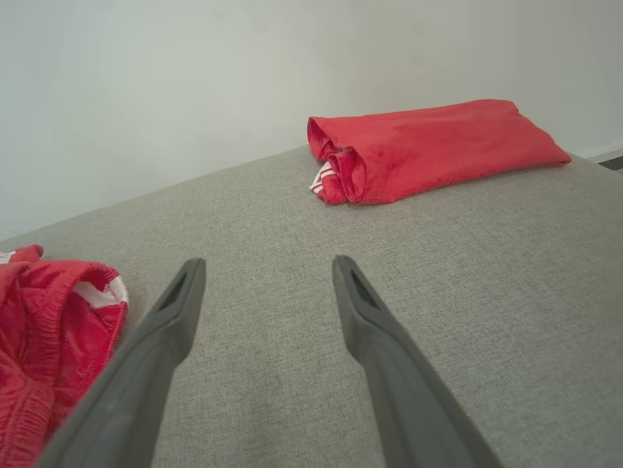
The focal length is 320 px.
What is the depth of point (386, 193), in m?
0.265
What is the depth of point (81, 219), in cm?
41.3
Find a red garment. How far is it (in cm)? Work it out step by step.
Pixel: (405, 153)
Endpoints: (324, 162), (552, 139)
Apparent span = sqrt((552 - 324)**2 + (162 - 139)**2) = 229 px
Physical span ~ 20.6 cm
Distance from the camera = focal length * physical span / apparent span = 320 * 20.6 / 229 = 28.8 cm
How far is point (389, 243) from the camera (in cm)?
23.3
